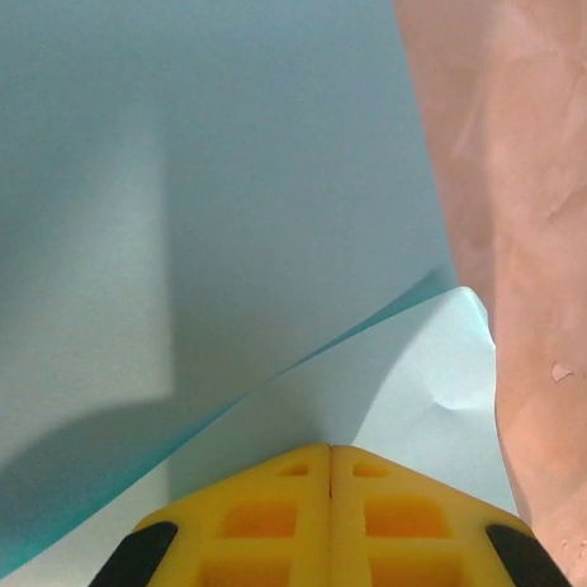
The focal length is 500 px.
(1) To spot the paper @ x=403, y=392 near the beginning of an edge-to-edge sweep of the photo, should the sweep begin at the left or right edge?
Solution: right
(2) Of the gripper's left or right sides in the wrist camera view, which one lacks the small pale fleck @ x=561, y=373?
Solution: left
